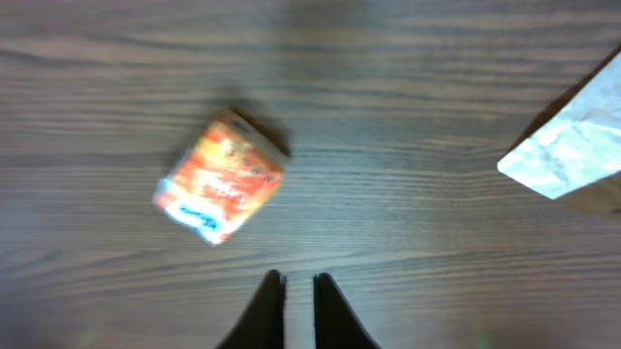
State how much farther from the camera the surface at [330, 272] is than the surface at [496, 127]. Around 7.5 cm, I think.
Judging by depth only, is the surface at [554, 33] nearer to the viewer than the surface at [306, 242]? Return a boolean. True
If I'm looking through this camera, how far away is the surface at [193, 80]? Depth: 18.1 cm.
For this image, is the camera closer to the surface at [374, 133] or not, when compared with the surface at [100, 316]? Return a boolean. True
